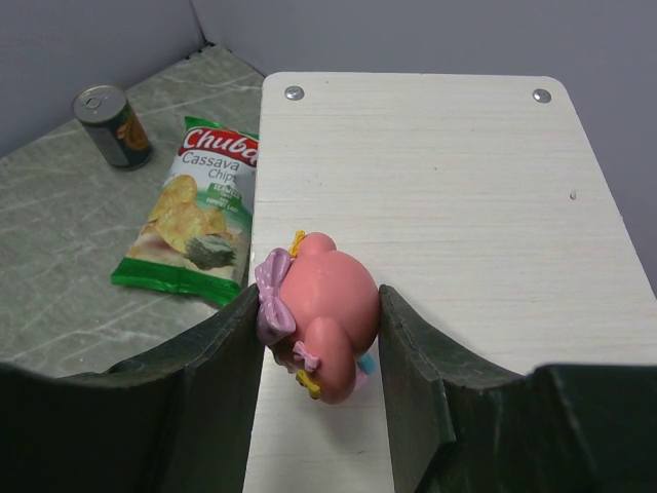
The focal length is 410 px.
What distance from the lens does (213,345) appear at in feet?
0.289

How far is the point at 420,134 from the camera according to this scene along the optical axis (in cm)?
24.0

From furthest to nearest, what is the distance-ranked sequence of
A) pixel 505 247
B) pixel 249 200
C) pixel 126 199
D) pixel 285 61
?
pixel 285 61, pixel 126 199, pixel 249 200, pixel 505 247

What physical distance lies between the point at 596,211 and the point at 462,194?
75 mm

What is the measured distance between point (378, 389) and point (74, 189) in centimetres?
63.8

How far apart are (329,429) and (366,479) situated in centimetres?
2.3

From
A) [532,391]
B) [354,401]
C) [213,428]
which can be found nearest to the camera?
[532,391]

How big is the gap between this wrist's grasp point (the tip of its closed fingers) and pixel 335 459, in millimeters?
67

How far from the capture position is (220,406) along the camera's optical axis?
86 mm

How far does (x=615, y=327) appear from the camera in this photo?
18.9cm

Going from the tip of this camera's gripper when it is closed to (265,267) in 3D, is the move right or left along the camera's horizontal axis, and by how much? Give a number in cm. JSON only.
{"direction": "left", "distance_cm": 1.8}

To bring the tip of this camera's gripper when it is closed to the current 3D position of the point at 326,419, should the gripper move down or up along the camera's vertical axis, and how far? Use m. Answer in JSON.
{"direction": "down", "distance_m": 0.053}

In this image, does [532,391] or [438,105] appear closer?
[532,391]

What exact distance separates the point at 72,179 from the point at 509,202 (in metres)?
0.662

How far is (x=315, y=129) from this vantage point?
0.237 m

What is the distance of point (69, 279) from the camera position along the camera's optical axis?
0.553 metres

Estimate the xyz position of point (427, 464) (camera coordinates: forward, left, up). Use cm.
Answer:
(6.7, -1.5, -3.7)

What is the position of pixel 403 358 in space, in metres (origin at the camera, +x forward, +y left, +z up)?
(0.084, -0.014, -0.024)

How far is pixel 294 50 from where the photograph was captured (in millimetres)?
643

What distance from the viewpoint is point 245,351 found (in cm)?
10.8

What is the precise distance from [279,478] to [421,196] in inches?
5.86

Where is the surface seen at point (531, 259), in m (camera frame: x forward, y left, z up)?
(0.204, -0.099, -0.008)

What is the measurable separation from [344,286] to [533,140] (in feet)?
0.589

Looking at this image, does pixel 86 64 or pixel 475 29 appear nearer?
pixel 475 29

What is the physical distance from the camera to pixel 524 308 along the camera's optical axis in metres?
0.191

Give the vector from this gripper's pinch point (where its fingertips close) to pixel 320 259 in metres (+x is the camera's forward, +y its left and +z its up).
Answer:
(-0.014, 0.000, 0.013)

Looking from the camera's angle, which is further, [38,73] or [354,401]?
[38,73]
